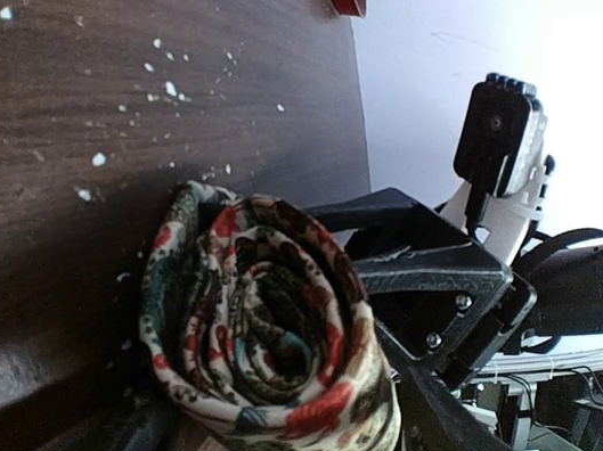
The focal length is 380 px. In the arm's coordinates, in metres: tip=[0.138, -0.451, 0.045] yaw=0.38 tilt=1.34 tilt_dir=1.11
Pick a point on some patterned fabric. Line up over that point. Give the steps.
Patterned fabric: pixel (257, 327)
Where the gripper would land: (173, 374)
Offset right in the picture ≈ -0.012 m (as if seen from straight overhead; perspective puts the point's pixel right of the landing spot)
Offset up in the picture ≈ 0.018 m
Picture right, in the arm's axes = (cos(yaw), sin(yaw)) = (cos(0.38), sin(0.38)) = (0.929, 0.371)
Picture up, in the arm's axes = (-sin(yaw), cos(yaw)) = (-0.371, 0.929)
Move = offset right × picture right + offset up × picture up = -0.012 × (0.929, 0.371) + 0.018 × (-0.371, 0.929) = (-0.018, 0.012) m
New position = tip + move = (0.138, -0.451) + (-0.018, 0.012) = (0.120, -0.439) m
Distance to move = √((-0.018)² + 0.012²) = 0.022 m
Already lined up (within 0.02 m)? 0.022 ≥ 0.02, so no
